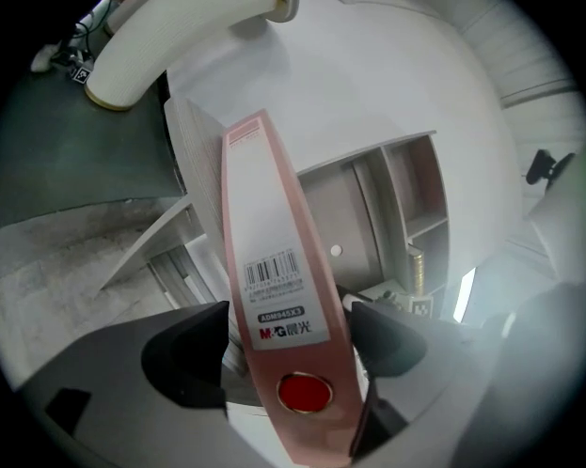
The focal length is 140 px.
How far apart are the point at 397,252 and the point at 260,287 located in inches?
22.70

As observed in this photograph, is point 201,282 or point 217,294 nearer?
point 201,282

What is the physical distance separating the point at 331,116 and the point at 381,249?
56.6 cm

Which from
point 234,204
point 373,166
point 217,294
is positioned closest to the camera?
point 234,204

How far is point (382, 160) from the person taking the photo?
0.36m

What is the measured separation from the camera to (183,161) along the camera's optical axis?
0.259 ft

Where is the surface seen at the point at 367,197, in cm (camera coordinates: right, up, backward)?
(27.8, 13.6, -49.0)

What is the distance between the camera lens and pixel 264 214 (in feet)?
0.28

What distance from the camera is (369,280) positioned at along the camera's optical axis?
1.926 ft

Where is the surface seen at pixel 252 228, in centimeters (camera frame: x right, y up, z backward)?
(-2.5, 0.3, -8.6)

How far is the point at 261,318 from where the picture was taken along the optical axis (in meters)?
0.07

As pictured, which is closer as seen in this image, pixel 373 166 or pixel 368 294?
pixel 373 166

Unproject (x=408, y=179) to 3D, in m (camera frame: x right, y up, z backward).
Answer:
(0.470, 0.222, -0.466)

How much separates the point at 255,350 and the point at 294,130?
1.997ft

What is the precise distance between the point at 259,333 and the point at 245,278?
0.104 feet

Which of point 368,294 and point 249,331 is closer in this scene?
point 249,331

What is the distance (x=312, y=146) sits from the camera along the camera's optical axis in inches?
18.79

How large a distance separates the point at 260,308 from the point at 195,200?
8.2 cm

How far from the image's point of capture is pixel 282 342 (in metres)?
0.06

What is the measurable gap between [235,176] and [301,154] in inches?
18.35

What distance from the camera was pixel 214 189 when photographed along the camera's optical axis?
0.10 metres

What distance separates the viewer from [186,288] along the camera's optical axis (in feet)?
1.40

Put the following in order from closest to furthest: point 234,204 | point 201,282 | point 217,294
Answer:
1. point 234,204
2. point 201,282
3. point 217,294
